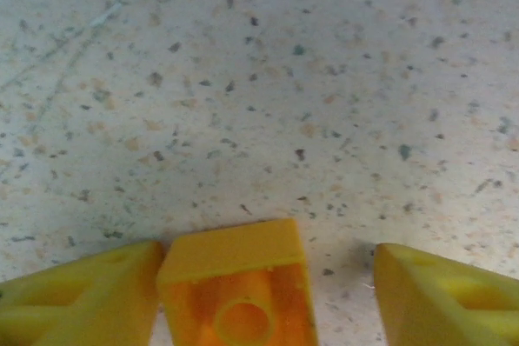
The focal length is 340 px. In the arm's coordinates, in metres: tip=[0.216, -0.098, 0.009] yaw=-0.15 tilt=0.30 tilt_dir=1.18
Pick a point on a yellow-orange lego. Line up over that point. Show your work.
Yellow-orange lego: at (234, 282)
Going straight down, the gripper lands at: (267, 261)
Offset right in the picture ≈ -0.008 m
Offset up in the picture ≈ 0.005 m (measured parallel to the ground, though from here the point appears below the landing spot)
Picture right, in the arm's axes = (cos(yaw), sin(yaw)) = (cos(-0.15), sin(-0.15)) = (0.989, -0.149)
Picture up, in the arm's axes = (-sin(yaw), cos(yaw)) = (0.149, 0.989)
Move = offset right × picture right + offset up × picture up = -0.008 × (0.989, -0.149) + 0.005 × (0.149, 0.989) = (-0.007, 0.006) m
Target = tip + move = (0.216, -0.098) + (-0.007, 0.006) = (0.209, -0.092) m
Length of the move = √((-0.007)² + 0.006²) = 0.009 m
Lined up already (within 0.02 m)? 0.009 < 0.02, so yes
